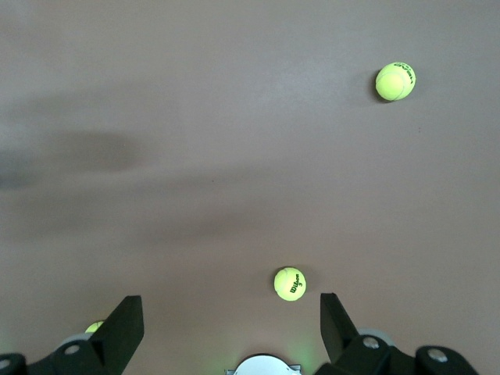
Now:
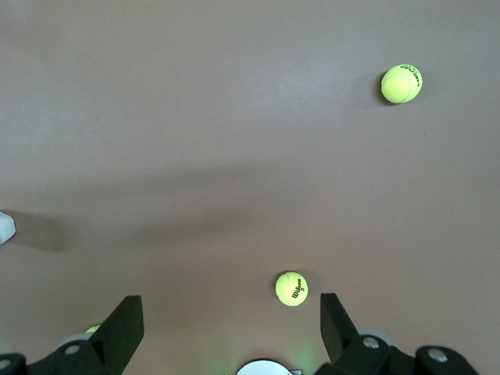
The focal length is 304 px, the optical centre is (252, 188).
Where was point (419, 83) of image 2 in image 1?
[412, 81]
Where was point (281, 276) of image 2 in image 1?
[279, 271]
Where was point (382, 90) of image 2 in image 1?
[377, 87]
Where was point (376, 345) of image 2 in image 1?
on the gripper
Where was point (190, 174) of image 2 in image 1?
[189, 172]
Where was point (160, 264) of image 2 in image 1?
[160, 261]
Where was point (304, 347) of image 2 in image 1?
[303, 342]
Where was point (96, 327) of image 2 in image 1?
[96, 327]
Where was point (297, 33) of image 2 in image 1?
[293, 32]
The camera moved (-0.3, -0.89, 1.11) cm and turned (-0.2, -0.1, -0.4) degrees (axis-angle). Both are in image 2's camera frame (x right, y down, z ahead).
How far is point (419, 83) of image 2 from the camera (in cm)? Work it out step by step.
In image 1: (412, 81)
Lens distortion: small
Corrected for the turn = (412, 81) rotated by (0.2, 0.1, 0.4) degrees = (414, 81)
Parallax in x = 414 − 419 = -5 px, too small to triangulate
Depth by eye ≈ 51.8 cm
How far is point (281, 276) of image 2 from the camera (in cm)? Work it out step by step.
In image 1: (279, 271)
Lens distortion: small
Corrected for the turn = (279, 271) rotated by (0.2, 0.1, 0.4) degrees = (279, 270)
Parallax in y = 270 − 276 = -6 px, too small to triangulate
Depth by eye ≈ 64.6 cm
